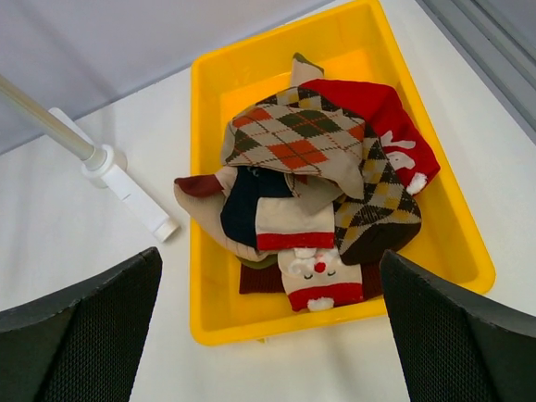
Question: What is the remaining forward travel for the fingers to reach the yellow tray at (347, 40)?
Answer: 391mm

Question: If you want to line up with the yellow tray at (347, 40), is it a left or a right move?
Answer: right

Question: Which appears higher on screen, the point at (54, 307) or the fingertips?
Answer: the fingertips

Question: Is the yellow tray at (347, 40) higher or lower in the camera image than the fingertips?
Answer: higher

